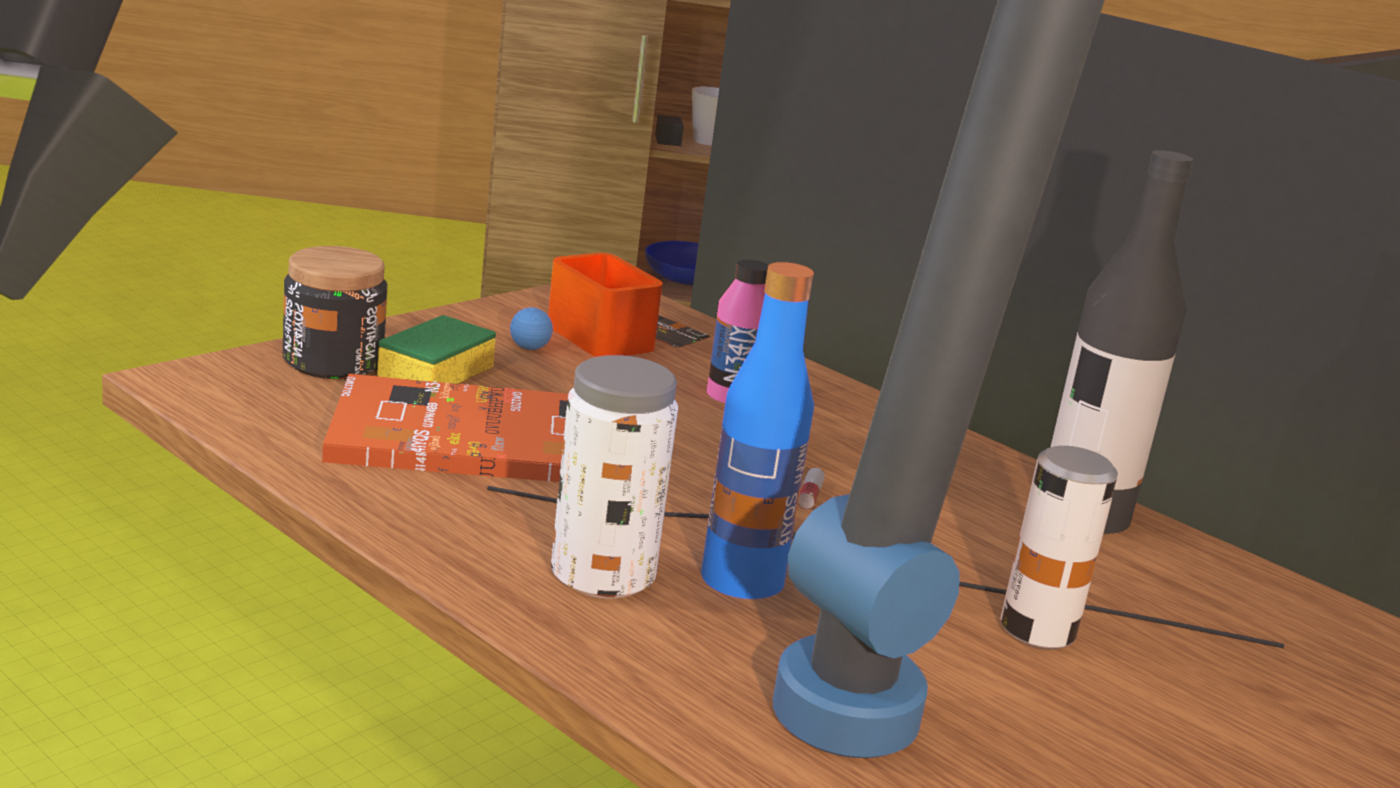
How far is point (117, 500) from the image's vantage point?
7.969 feet

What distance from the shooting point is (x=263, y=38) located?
3.821 meters

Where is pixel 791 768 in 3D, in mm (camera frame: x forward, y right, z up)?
(900, 53, -218)

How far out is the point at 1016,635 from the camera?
106.3 cm

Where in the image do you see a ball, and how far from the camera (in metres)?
[531, 328], 1.426 metres

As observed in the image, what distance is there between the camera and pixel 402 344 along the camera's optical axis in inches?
52.38

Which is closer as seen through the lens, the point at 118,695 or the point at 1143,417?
the point at 1143,417

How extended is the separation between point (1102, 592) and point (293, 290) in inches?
27.57

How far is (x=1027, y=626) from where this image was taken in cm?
105.5

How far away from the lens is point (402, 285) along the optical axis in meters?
3.497

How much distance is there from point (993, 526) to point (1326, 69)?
0.472 meters

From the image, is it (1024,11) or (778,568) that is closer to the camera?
(1024,11)

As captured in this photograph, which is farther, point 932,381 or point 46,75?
point 932,381

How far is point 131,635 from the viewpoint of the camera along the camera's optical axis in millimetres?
2094

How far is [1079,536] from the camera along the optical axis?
102.4 cm

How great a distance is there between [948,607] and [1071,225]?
662 millimetres

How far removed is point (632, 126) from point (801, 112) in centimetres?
102.6

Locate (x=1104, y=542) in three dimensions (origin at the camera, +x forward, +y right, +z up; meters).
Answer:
(1.228, 0.321, -0.118)
